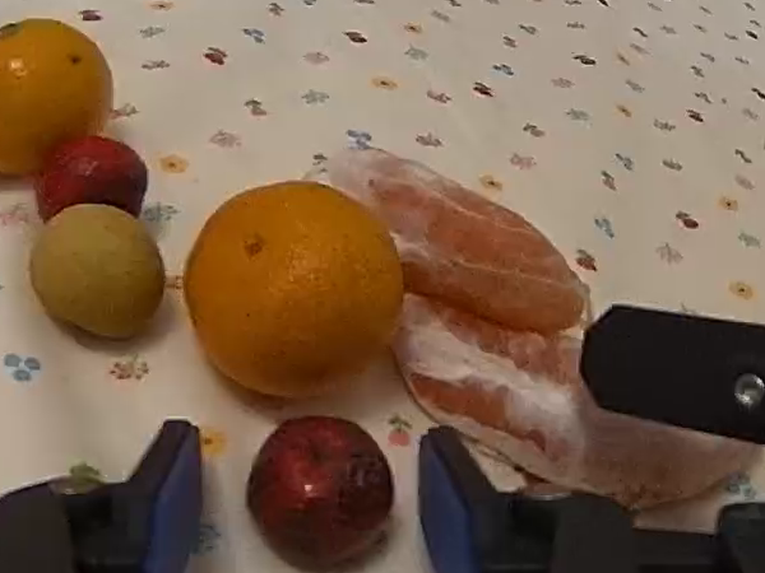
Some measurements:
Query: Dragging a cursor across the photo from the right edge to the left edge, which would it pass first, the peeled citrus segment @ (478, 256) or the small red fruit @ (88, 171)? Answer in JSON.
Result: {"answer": "the peeled citrus segment"}
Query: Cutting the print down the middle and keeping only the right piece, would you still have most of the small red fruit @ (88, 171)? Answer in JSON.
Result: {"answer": "no"}
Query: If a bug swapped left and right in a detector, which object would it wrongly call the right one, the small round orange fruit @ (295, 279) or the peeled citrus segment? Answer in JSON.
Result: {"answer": "the small round orange fruit"}
